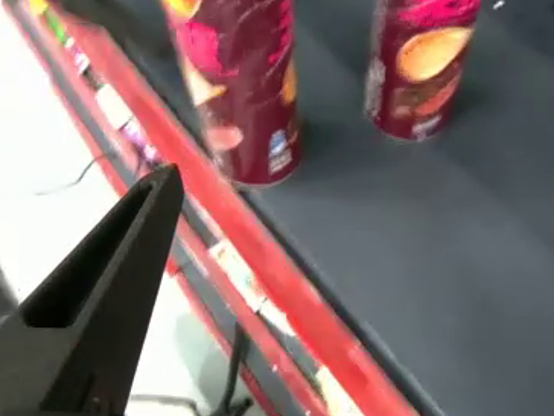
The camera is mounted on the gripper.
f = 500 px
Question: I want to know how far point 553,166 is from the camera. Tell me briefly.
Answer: About 32.6 centimetres.

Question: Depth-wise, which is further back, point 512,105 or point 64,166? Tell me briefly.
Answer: That's point 64,166.

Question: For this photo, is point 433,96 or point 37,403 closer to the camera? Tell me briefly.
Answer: Point 37,403 sits closer.

